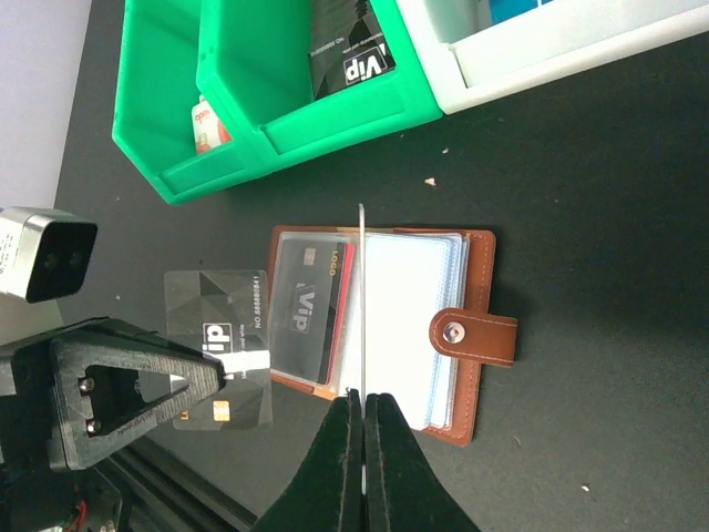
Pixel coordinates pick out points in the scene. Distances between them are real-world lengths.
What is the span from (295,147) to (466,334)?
14.6 cm

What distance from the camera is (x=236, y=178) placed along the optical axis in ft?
0.973

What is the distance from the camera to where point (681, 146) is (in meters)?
0.170

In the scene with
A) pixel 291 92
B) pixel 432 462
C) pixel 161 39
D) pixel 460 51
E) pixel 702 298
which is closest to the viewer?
pixel 702 298

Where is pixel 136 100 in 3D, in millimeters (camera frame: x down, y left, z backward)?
(-127, 162, -327)

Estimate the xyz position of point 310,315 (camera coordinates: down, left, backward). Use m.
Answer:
(0.030, 0.024, -0.269)

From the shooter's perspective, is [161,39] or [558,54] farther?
[161,39]

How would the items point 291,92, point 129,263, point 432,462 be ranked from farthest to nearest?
point 129,263, point 291,92, point 432,462

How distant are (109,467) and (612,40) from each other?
493 mm

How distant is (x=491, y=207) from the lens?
0.707ft

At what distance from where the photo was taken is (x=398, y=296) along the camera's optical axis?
0.232 meters

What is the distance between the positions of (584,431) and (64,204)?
2.147 feet

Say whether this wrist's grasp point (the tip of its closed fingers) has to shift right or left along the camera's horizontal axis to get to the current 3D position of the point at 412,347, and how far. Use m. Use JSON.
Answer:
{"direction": "right", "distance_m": 0.029}

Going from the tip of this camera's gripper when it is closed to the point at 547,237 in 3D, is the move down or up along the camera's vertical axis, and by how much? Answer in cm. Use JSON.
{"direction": "up", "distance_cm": 4.7}

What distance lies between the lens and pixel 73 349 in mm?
208

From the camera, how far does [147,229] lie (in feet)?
1.412

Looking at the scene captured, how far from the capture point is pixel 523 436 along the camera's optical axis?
19.3cm

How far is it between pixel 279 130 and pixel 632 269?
0.194 meters

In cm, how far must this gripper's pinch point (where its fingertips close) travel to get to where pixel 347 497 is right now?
3.9

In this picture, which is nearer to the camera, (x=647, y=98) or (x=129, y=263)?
(x=647, y=98)

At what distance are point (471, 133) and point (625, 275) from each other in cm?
10.2

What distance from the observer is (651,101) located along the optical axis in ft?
0.586

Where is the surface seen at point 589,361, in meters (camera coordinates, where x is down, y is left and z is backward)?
(0.040, -0.101, -0.181)

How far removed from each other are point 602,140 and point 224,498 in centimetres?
32.7

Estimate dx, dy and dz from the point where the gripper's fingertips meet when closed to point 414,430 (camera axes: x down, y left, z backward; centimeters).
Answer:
(5.1, -3.1, -12.7)

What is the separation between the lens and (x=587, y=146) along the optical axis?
19.1cm

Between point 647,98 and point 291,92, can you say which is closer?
point 647,98
